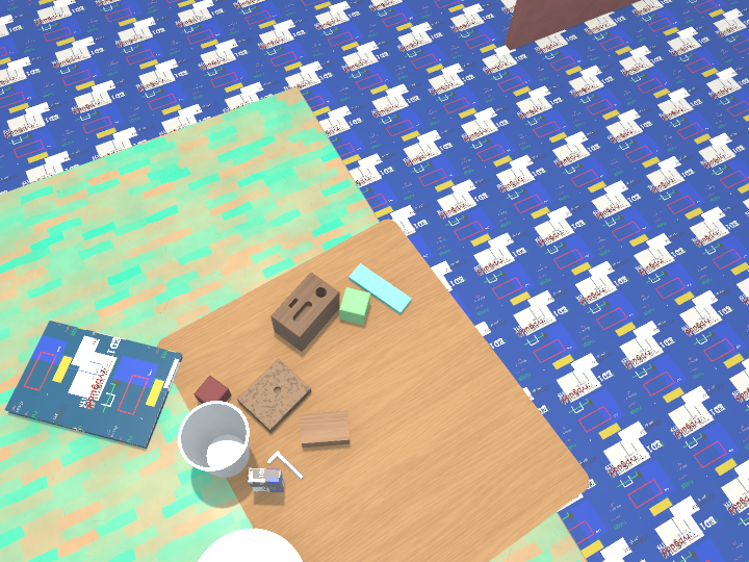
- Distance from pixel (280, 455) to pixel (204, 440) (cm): 9.1 centimeters
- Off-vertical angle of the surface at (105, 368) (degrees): 90 degrees
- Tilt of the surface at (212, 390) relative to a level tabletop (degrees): 0 degrees
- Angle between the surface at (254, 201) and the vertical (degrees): 90 degrees
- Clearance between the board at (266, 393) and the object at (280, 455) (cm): 2.3 centimeters
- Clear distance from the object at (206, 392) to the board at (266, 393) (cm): 1.3 centimeters
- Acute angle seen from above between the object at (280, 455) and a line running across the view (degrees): 42 degrees
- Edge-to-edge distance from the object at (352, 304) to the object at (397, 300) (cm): 1.1 centimeters
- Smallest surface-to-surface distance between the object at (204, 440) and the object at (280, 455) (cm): 2.2 centimeters
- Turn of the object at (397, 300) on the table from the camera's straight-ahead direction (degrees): 58 degrees
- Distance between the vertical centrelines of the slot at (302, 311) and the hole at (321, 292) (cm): 3.5 centimeters
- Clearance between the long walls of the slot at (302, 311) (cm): 1.0 centimeters
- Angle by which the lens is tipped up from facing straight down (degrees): 27 degrees
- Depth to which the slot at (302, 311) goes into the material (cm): 1.1 centimeters
